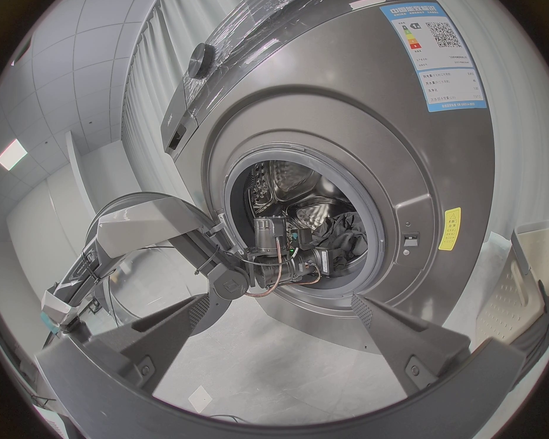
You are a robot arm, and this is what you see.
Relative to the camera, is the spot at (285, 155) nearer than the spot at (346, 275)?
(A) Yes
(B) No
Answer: (A) Yes
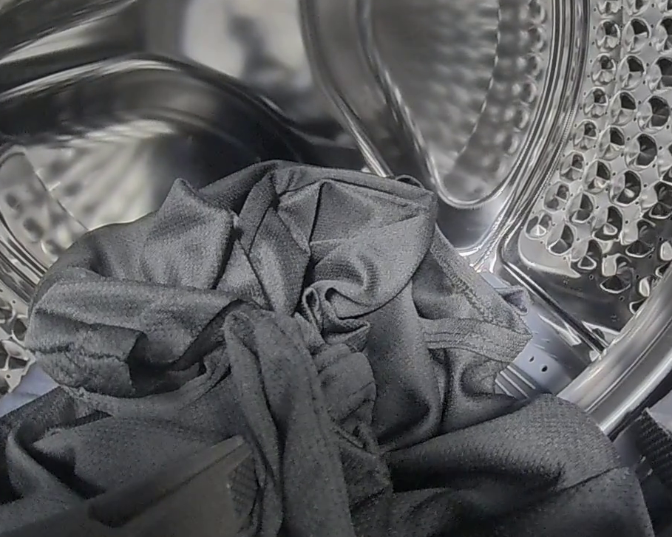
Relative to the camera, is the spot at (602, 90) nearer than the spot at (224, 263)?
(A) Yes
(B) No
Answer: (B) No
